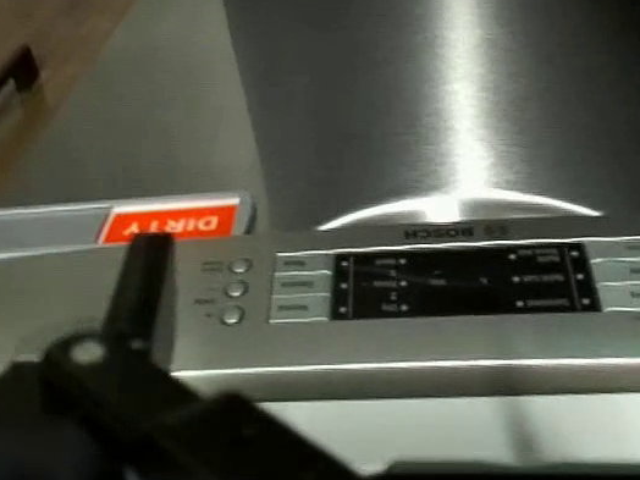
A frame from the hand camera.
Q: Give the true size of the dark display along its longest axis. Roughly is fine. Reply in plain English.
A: close to 5 in
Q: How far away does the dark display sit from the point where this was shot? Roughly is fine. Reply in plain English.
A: The camera is 17 in from the dark display.
